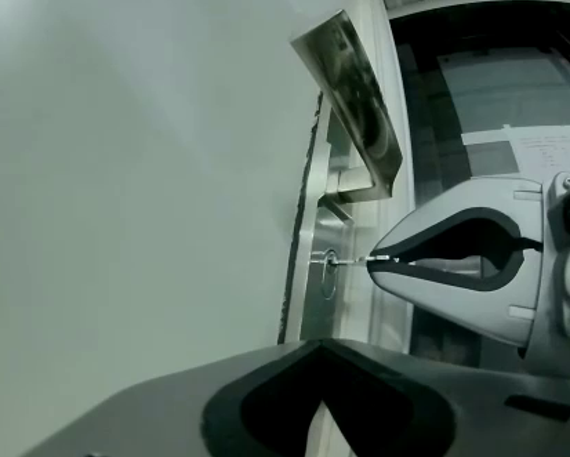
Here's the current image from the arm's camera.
Give me the difference in range between the keyhole seen at (326,260) and point (371,120), the first being farther.
A) 0.03 m
B) 0.06 m
B)
What is the distance between the camera and point (425,285)?
A) 0.29 m
B) 0.10 m
C) 0.06 m
D) 0.17 m
B)
For this image, determine the depth of point (355,195).
A) 0.06 m
B) 0.16 m
C) 0.10 m
D) 0.04 m
B)
What is the distance between the camera and point (454,285)?
A) 0.03 m
B) 0.15 m
C) 0.09 m
D) 0.05 m
C)
Judging from the image, how far is the keyhole seen at (326,260) from point (425,285)?
A) 0.04 m
B) 0.07 m
C) 0.15 m
B)
Estimate the distance from the camera to point (250,242).
A) 0.07 m
B) 0.12 m
B)
What depth would a depth sensor at the camera report for point (416,245)?
A) 0.05 m
B) 0.11 m
B)
